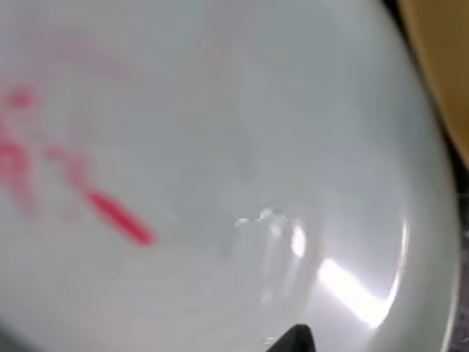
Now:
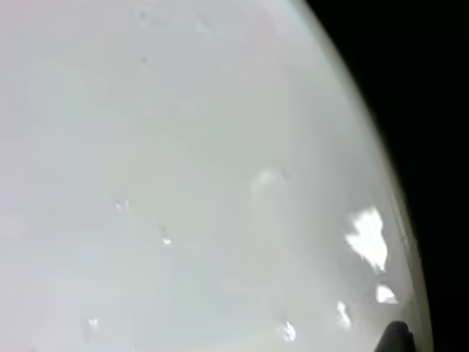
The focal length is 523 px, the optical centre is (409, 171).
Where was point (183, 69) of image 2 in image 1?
out of view
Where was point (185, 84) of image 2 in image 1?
out of view
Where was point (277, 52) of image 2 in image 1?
out of view
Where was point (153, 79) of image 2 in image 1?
out of view
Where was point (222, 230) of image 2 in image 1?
out of view
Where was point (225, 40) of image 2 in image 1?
out of view
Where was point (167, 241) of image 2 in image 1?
out of view
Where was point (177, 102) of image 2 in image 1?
out of view
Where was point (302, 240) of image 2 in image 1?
out of view
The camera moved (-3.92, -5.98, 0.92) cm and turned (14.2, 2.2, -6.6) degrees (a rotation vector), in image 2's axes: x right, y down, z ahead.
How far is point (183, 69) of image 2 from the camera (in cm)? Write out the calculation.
Same point in image 1: out of view, so can't triangulate
Estimated depth ≈ 9.6 cm
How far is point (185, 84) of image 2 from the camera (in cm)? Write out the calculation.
Same point in image 1: out of view, so can't triangulate
Estimated depth ≈ 9.6 cm
